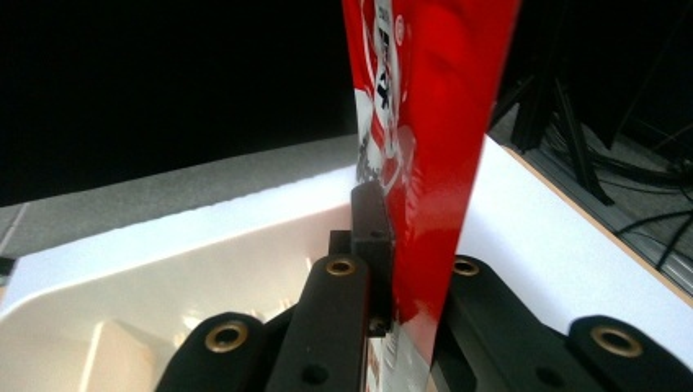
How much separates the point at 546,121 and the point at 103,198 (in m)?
1.706

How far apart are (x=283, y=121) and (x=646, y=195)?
1.224m

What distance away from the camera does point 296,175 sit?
136.2cm

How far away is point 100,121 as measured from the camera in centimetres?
103.6

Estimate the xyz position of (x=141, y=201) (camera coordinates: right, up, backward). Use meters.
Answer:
(-0.777, -0.024, -1.345)

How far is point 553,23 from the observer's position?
3.508 ft

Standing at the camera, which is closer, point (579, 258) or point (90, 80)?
point (579, 258)

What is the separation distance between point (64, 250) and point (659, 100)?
54.72 inches

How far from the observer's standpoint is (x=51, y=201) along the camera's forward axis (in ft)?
4.595

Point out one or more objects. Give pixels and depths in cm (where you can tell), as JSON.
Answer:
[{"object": "cream tray", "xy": [123, 276], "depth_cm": 20.1}, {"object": "red snack bag", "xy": [424, 139]}]

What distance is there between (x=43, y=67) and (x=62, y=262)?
2.830 ft

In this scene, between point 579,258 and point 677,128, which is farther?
point 677,128

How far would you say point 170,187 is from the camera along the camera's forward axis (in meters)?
1.392

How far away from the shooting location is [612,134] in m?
1.153

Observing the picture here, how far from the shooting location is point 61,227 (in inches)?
50.70

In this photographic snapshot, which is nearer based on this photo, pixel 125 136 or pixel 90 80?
pixel 90 80

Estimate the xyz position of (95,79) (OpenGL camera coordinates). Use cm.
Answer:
(-67.4, 31.4, -95.0)

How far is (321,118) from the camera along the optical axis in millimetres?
1247
